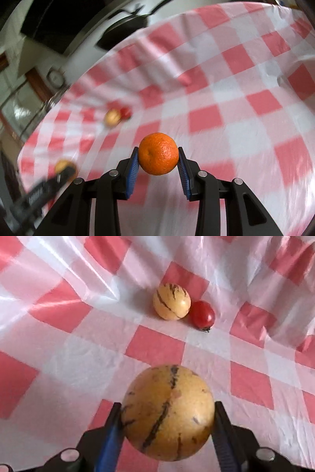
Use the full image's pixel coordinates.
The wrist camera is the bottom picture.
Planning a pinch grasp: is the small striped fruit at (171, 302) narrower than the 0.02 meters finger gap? No.
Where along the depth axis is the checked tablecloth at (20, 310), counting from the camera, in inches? Somewhere near 8.3 inches.
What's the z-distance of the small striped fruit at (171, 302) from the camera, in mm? I'd estimate 275 millimeters.
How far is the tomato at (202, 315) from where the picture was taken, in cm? 30.1 centimeters or so.
